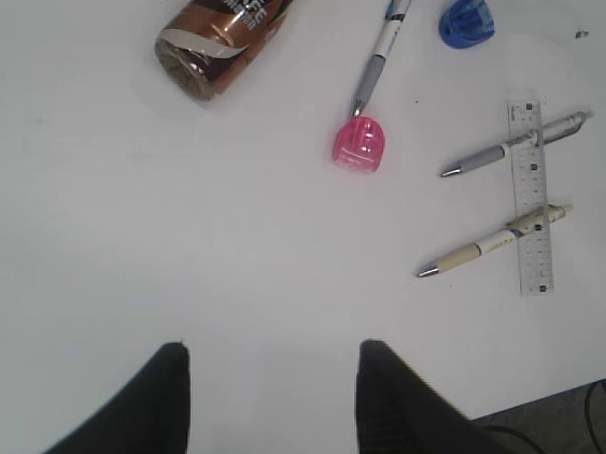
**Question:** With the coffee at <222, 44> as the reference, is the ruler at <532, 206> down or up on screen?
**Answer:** Down

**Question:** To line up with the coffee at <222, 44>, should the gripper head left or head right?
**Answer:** Left

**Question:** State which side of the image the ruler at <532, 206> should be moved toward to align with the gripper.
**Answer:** Left

